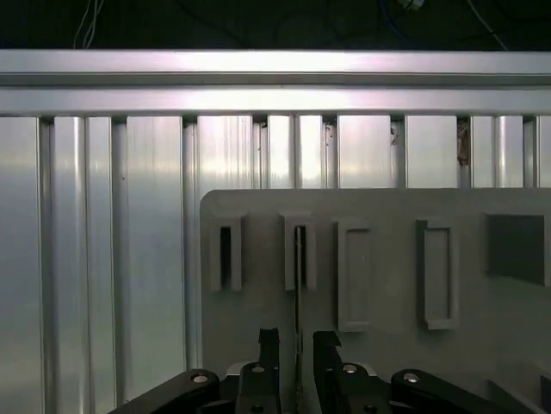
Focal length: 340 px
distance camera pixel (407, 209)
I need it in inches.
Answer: 7.4
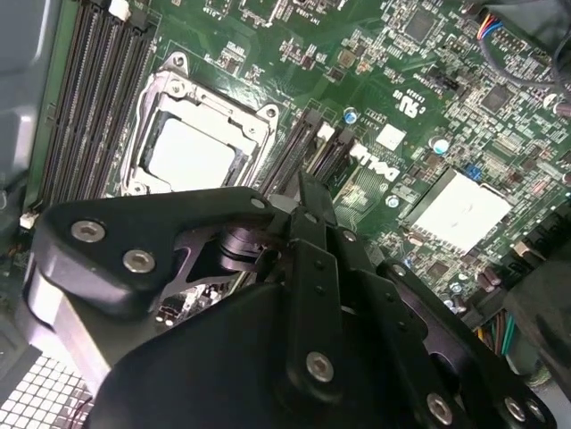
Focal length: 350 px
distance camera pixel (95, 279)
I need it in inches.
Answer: 2.6
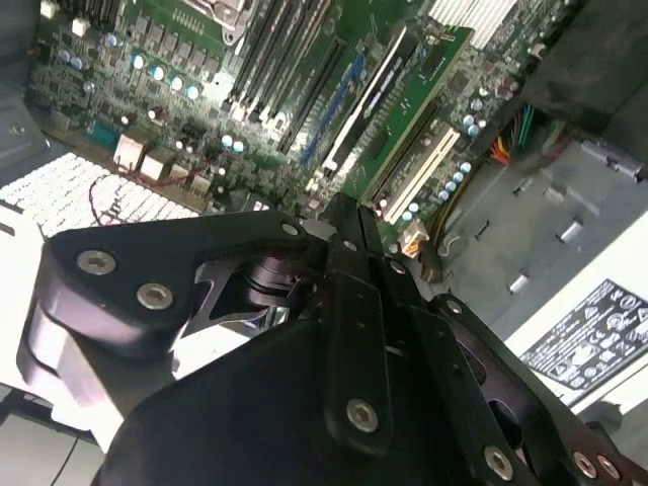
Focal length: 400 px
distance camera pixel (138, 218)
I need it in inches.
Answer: 10.4
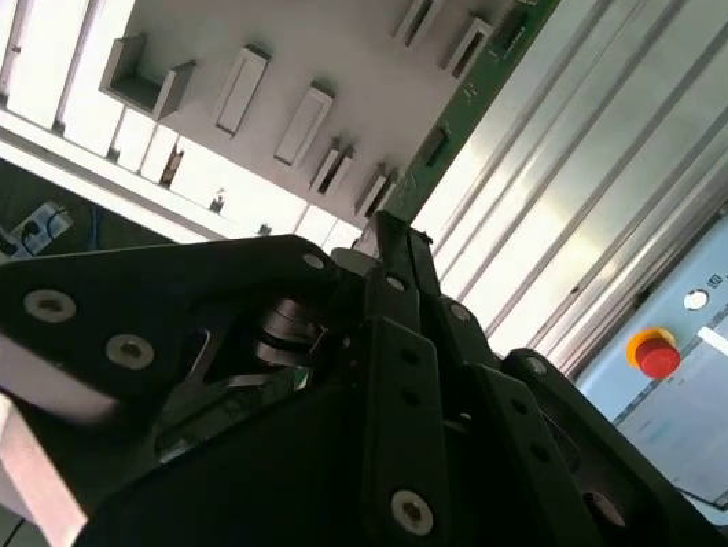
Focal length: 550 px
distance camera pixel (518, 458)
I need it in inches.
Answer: 3.2
